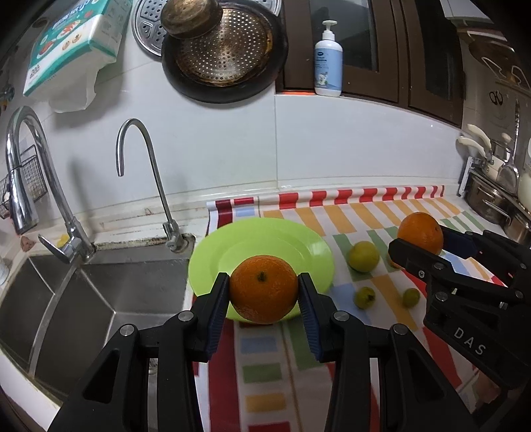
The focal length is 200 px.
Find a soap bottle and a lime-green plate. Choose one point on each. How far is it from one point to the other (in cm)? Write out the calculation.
Soap bottle: at (331, 74), depth ≈ 31.6 cm
Lime-green plate: at (244, 239), depth ≈ 36.1 cm
Difference across the image ≈ 37.5 cm
Depth difference = 36.1 - 31.6 = 4.5 cm
Straight-line distance = √(difference across the image² + depth difference²) = √(37.5² + 4.5²) = 37.8 cm
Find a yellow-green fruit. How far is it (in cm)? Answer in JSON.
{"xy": [364, 257], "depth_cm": 27.0}
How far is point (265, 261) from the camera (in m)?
0.109
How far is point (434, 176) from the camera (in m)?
0.473
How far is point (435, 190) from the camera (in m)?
0.475
